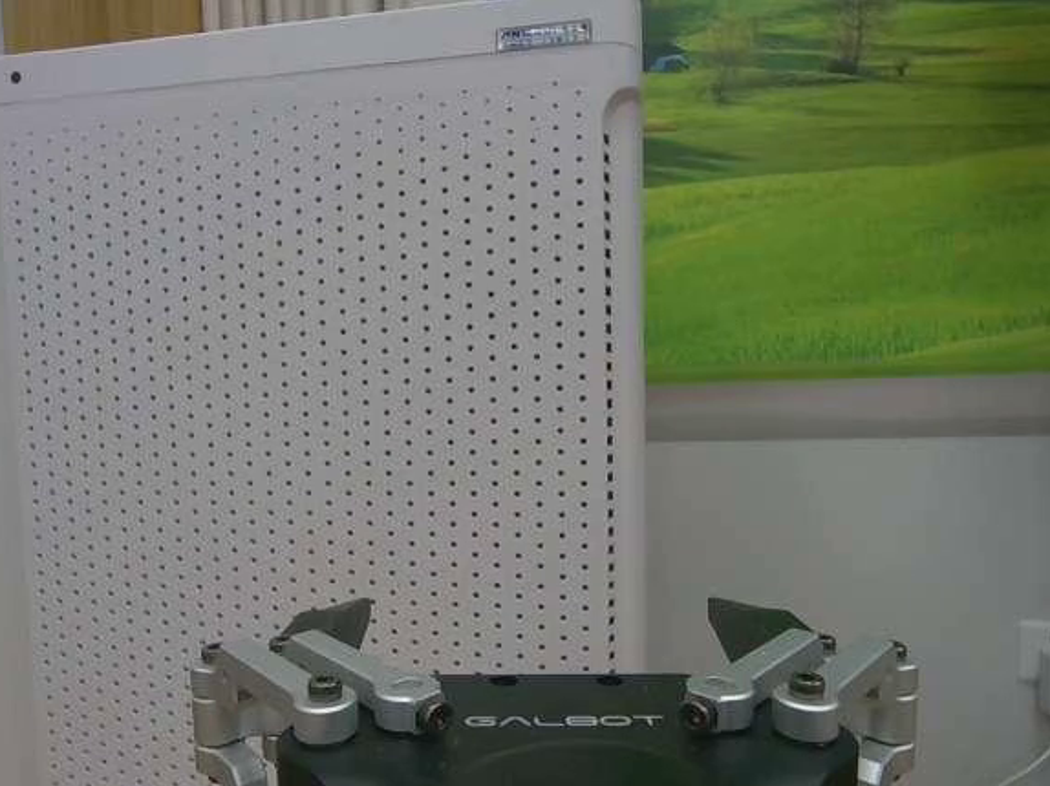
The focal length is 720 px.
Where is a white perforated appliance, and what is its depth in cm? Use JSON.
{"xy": [324, 258], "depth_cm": 56.3}
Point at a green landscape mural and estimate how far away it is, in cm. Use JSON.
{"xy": [864, 163], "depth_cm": 97.4}
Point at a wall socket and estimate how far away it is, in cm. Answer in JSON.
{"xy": [1036, 633], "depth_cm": 97.8}
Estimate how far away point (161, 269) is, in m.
0.588
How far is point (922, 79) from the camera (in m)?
0.951
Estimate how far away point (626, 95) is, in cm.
52.9
